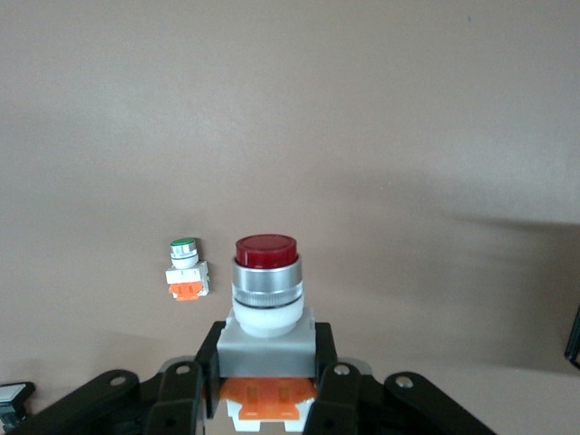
Prompt: I'd like the distance from the camera to pixel (x=154, y=295). [centimetres] Number only.
Response: 40.6

Prompt: Range to pixel (x=302, y=323) in centimetres? Number only.
Response: 14.3

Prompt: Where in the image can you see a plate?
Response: Not visible

Prompt: Give a pixel on a red button, and its distance along the optical axis in centimetres.
Response: (x=267, y=299), 12.9cm

Prompt: Is there a green-capped button in this image? Yes or no?
Response: Yes

